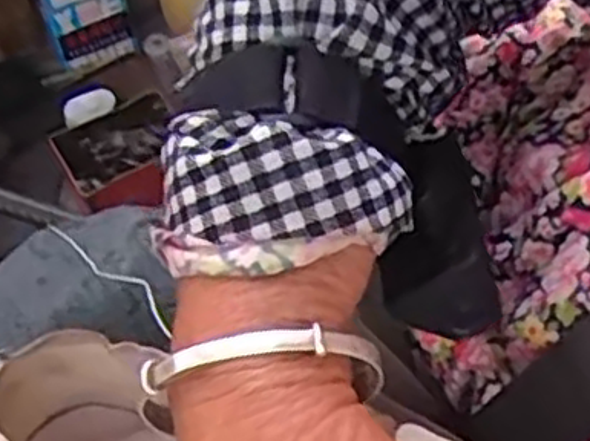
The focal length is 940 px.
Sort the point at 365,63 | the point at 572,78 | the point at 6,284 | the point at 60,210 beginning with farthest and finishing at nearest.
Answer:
the point at 60,210 > the point at 6,284 > the point at 572,78 > the point at 365,63

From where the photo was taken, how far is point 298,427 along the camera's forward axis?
20.8 cm

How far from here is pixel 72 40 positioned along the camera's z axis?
0.801 m

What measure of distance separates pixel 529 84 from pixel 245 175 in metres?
0.158

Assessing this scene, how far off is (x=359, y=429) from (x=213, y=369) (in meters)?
0.037

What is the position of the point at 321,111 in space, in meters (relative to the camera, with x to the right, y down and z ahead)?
(0.007, -0.029, 0.250)

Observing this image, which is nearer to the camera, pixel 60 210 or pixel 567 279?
pixel 567 279

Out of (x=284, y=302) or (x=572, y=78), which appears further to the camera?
(x=572, y=78)

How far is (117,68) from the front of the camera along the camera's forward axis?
32.72 inches

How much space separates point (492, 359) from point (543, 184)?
56 mm

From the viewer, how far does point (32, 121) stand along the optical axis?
811 mm

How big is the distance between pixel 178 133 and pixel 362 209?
5.2cm

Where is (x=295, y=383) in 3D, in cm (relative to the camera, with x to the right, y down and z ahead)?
(0.0, 3.8, 21.6)

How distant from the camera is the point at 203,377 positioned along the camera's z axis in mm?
222

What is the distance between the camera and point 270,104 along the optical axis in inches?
9.81

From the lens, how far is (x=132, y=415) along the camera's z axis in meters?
0.357

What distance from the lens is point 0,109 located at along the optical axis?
803 mm

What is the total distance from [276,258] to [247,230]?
1.0 centimetres

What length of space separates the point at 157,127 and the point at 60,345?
0.496m

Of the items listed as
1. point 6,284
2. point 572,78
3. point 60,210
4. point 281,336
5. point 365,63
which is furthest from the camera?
point 60,210

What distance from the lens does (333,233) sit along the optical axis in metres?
0.233

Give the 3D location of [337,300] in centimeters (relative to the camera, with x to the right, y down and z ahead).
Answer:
(1.1, 2.0, 23.7)

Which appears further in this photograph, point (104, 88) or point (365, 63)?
point (104, 88)
